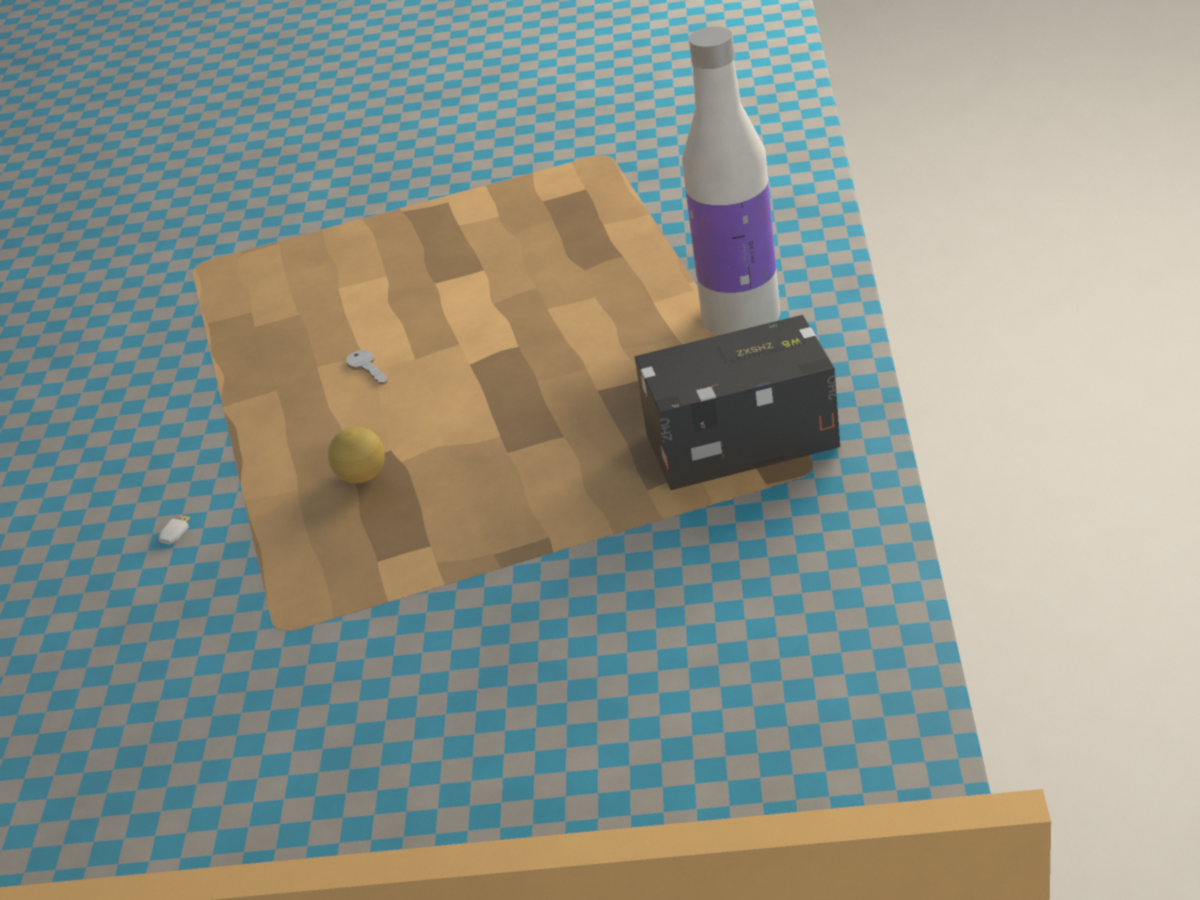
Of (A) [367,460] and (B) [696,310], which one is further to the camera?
(B) [696,310]

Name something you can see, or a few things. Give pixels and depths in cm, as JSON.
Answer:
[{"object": "plug", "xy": [174, 530], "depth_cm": 127.5}, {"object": "box", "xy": [738, 401], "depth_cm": 121.3}]

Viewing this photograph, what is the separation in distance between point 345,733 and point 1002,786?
97.1 cm

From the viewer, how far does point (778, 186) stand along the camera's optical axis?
5.056 feet

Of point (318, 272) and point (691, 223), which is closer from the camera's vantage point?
point (691, 223)

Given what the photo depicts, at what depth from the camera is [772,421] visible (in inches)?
48.41

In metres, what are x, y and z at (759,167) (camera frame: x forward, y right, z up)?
(1.301, 0.113, 0.200)

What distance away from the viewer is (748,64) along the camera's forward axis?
1723 mm

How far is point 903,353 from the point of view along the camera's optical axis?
248.5cm

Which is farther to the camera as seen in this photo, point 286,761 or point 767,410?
point 767,410

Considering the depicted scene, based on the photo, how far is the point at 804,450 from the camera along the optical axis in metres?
1.250

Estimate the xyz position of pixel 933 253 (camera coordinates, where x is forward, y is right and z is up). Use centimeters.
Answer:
(266.6, 48.4, 28.5)

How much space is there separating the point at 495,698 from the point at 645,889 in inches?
9.90

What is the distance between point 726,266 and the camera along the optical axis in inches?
52.68

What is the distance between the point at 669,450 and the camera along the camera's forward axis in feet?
4.016

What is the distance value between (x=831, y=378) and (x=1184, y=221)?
1.604 meters

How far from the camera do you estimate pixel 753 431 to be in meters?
1.231

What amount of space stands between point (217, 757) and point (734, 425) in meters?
0.396
